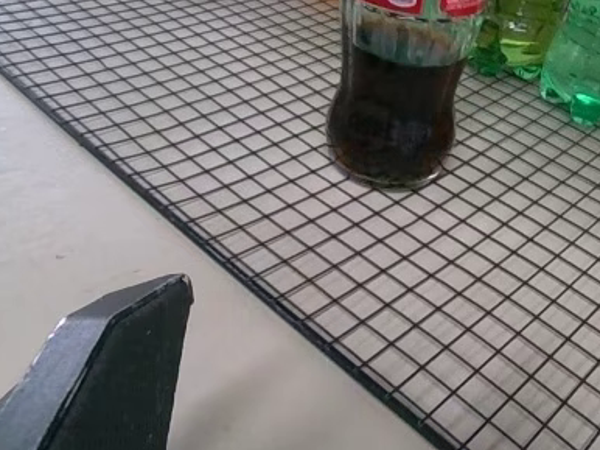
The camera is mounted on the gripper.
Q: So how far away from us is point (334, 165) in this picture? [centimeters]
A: Point (334, 165) sits about 28 centimeters away.
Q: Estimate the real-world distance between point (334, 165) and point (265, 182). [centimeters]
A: Best guess: 4 centimeters.
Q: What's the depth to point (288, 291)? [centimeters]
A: Roughly 22 centimeters.
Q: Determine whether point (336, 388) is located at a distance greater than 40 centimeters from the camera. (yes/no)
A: no
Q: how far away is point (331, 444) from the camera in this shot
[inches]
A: Close to 7 inches.
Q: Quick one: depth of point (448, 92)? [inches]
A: It's roughly 9 inches from the lens.
